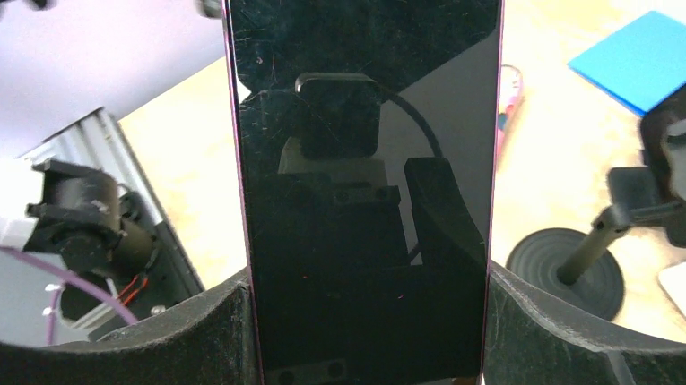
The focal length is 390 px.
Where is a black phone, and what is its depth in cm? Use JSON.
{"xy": [365, 114], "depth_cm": 10.1}
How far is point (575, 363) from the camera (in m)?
0.069
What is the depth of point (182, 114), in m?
0.581
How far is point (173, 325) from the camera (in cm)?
7.9
